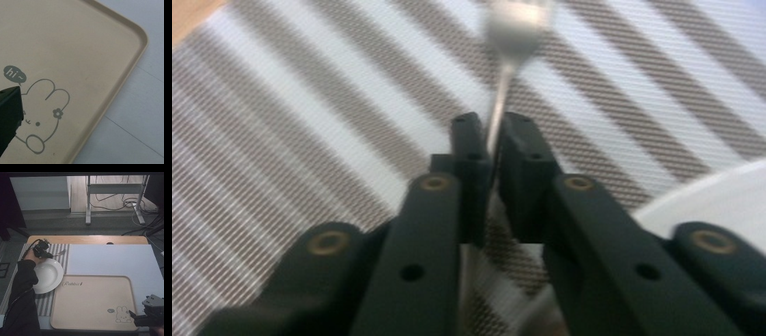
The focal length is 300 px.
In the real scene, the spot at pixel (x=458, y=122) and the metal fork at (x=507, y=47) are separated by 3.7 centimetres, point to point.
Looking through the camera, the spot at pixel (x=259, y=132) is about 11.5 centimetres away.
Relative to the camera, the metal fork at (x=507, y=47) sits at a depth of 11.4 centimetres.
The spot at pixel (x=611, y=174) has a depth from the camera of 11.1 centimetres.
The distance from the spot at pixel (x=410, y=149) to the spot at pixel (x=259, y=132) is 5.9 centimetres.
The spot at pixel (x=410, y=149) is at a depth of 11.2 centimetres.
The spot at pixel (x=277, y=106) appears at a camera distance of 11.6 centimetres.
